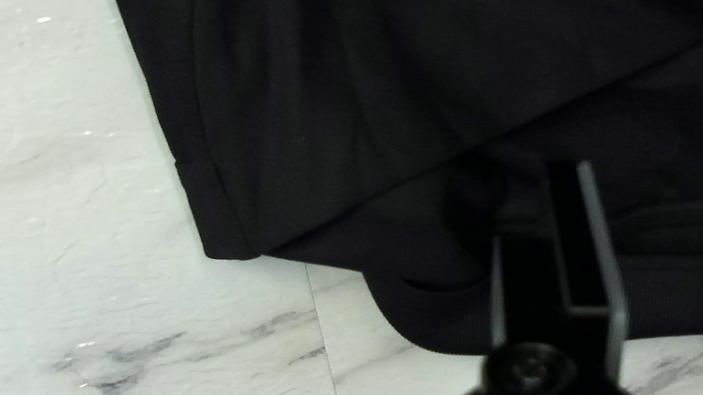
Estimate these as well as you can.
| depth at the surface at (400, 69) | 289 mm |
| the surface at (162, 245) distance from the surface at (346, 346) | 76 mm |
| the surface at (162, 245) camera depth | 342 mm |
